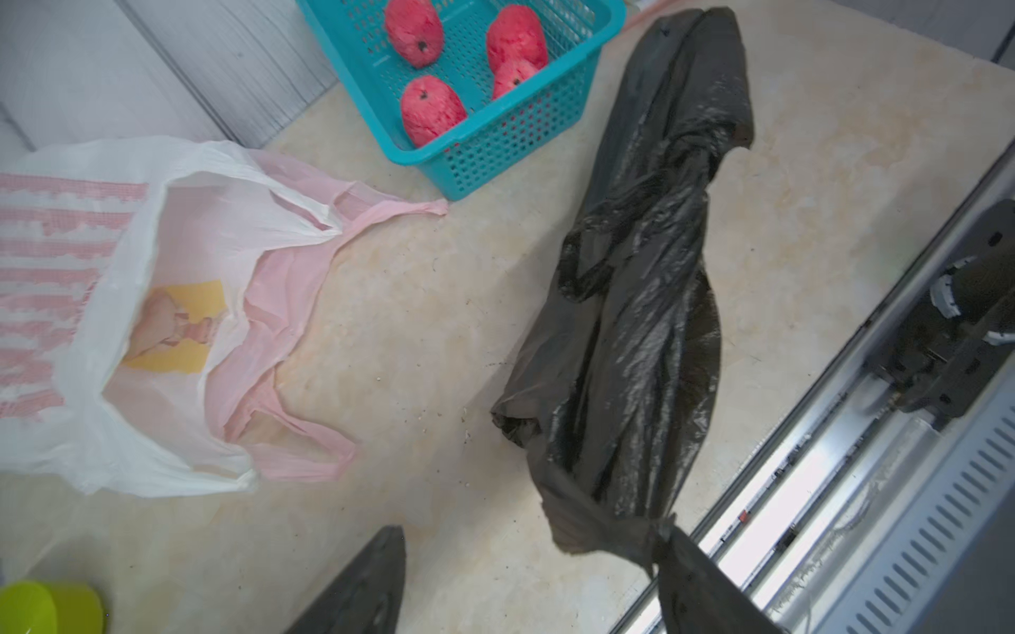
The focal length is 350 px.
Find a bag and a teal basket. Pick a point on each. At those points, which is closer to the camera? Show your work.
Bag: at (142, 225), depth ≈ 27.9 cm
Teal basket: at (513, 124), depth ≈ 36.3 cm
Depths: 27.9 < 36.3
Answer: bag
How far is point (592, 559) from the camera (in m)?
0.29
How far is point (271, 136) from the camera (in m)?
0.50
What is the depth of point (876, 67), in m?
0.39
